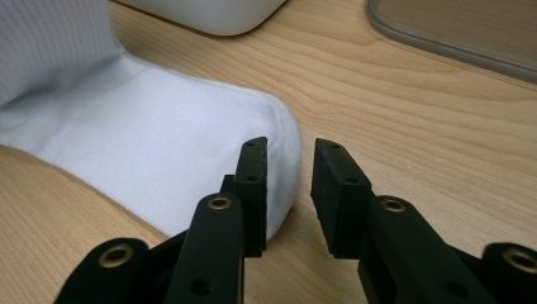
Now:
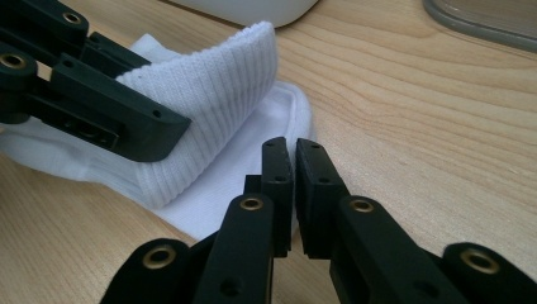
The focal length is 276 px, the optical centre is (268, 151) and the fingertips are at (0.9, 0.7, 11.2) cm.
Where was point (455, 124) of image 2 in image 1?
[385, 120]
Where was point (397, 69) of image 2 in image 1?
[340, 72]
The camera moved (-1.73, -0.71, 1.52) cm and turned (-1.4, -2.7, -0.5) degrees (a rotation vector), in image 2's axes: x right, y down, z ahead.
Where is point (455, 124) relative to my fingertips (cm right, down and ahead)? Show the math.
In image 1: (385, 120)
Lens distortion: small
With the camera's turn undone = (385, 120) rotated by (1.4, 2.7, 0.5) degrees = (401, 114)
Disparity in x = 401 − 455 = -54 px
Pixels from centre = 401 − 268 = 133 px
Depth = (focal length × move right − pixels from centre × move ahead) ÷ disparity = (276 × (-1.73) − 133 × 1.52) ÷ (-54) = (-477.48 − 202.16) ÷ (-54) = -679.64 ÷ (-54) = 12.6 cm
Right of the camera = (x − centre x) × depth ÷ focal length = (455 − 268) × 12.6 ÷ 276 = 8.5 cm
Down from the camera = (y − centre y) × depth ÷ focal length = (124 − 151) × 12.6 ÷ 276 = -1.2 cm
Offset = (right, down, depth) − fingertips = (8.5, -1.2, 12.6) − (0.9, 0.7, 11.2) = (7.6, -1.9, 1.4) cm
Between the fingers? no
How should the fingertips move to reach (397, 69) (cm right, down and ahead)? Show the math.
In image 1: (340, 72)
Lens distortion: small
With the camera's turn undone = (340, 72) rotated by (1.4, 2.7, 0.5) degrees = (355, 64)
Disparity in x = 355 − 397 = -42 px
Pixels from centre = 355 − 268 = 87 px
Depth = (focal length × move right − pixels from centre × move ahead) ÷ disparity = (276 × (-1.73) − 87 × 1.52) ÷ (-42) = (-477.48 − 132.24) ÷ (-42) = -609.72 ÷ (-42) = 14.5 cm
Right of the camera = (x − centre x) × depth ÷ focal length = (397 − 268) × 14.5 ÷ 276 = 6.8 cm
Down from the camera = (y − centre y) × depth ÷ focal length = (69 − 151) × 14.5 ÷ 276 = -4.3 cm
Offset = (right, down, depth) − fingertips = (6.8, -4.3, 14.5) − (0.9, 0.7, 11.2) = (5.9, -5.0, 3.3) cm
Between the fingers? no
